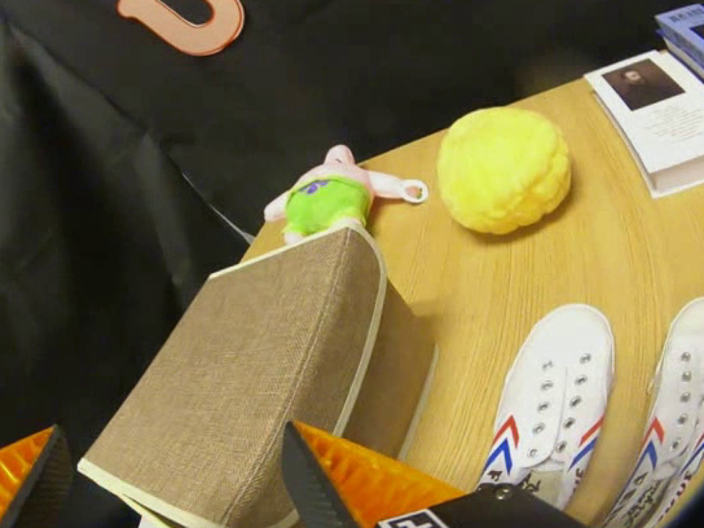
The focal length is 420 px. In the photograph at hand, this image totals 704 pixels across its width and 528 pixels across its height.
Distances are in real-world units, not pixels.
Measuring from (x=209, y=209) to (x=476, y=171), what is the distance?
0.961 metres

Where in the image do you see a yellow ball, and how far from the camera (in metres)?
[502,168], 0.398 metres

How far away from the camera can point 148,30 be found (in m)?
0.817

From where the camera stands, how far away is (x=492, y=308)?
1.329 feet

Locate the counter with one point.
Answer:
(498, 294)

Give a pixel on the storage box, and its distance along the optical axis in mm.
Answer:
[412, 378], 344 mm

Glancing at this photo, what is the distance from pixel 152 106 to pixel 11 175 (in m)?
0.460

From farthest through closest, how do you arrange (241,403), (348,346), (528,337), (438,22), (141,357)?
(141,357), (438,22), (528,337), (348,346), (241,403)

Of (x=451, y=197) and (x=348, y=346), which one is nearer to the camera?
(x=348, y=346)

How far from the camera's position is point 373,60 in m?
0.756

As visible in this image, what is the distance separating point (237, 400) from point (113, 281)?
0.869 m

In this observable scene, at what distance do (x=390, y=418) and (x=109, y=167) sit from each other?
106.0cm

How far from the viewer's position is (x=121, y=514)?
824 millimetres

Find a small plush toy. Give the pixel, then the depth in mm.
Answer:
(333, 197), 599 mm

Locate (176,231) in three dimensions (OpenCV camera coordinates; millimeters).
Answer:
(-480, -107, 1096)

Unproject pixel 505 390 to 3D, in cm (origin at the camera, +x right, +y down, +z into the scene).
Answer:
(12.3, 10.1, 29.1)

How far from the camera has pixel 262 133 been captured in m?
1.003

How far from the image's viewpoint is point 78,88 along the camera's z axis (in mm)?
951

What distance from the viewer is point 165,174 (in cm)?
109.3

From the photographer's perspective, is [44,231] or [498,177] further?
[44,231]

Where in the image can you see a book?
[665, 119]

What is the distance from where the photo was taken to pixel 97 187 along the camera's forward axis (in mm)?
972
